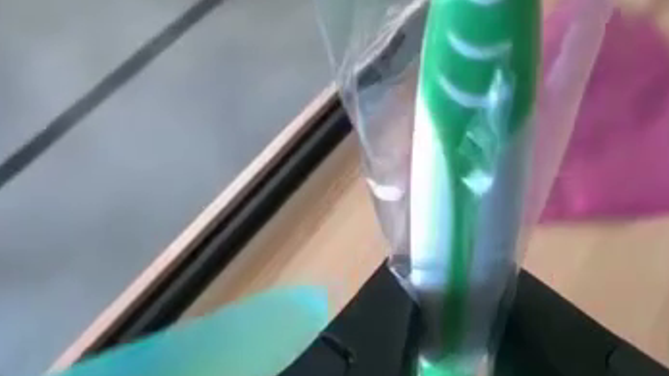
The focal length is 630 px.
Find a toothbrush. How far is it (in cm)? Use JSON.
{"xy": [481, 31], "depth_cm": 7.4}
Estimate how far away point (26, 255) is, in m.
1.511
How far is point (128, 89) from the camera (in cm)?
185.4
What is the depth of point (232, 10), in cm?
202.9
